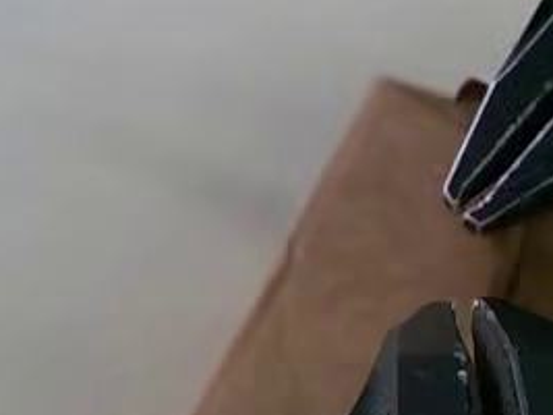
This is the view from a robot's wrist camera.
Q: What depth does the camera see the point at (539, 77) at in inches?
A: 4.6 in
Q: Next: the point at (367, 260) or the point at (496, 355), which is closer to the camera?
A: the point at (496, 355)
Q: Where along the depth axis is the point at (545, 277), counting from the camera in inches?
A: 4.7 in
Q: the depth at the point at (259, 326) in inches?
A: 4.4 in
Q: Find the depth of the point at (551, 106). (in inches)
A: 4.6 in
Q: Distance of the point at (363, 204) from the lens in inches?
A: 5.0 in
